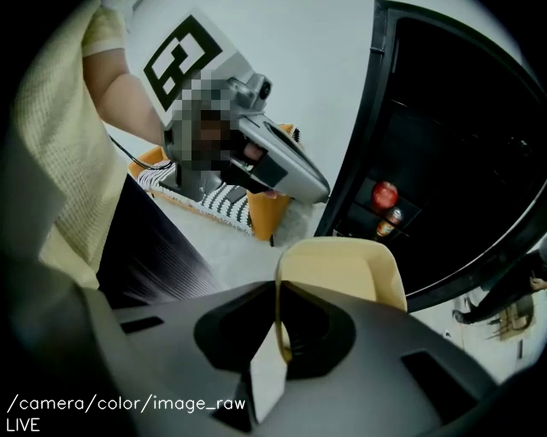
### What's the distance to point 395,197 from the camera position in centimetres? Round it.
~28 cm

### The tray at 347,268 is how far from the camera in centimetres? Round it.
~15 cm

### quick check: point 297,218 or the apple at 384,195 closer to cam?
the apple at 384,195

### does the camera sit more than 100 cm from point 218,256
nope

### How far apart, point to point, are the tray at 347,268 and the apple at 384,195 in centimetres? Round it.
~28 cm

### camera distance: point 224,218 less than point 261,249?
yep

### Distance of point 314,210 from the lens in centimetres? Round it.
~113 cm

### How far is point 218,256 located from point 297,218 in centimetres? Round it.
~68 cm

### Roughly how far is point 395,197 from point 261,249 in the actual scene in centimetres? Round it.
~79 cm

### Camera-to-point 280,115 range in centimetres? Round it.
~76 cm

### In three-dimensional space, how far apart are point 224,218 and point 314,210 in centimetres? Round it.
~78 cm

